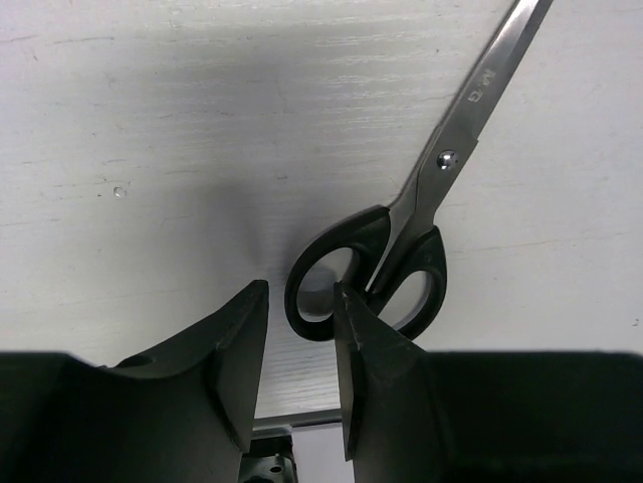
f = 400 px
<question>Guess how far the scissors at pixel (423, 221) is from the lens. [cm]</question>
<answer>14.6 centimeters</answer>
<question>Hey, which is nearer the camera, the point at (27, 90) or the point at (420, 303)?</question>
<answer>The point at (27, 90)</answer>
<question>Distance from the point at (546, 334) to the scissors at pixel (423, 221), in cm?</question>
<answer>10.1 centimeters</answer>
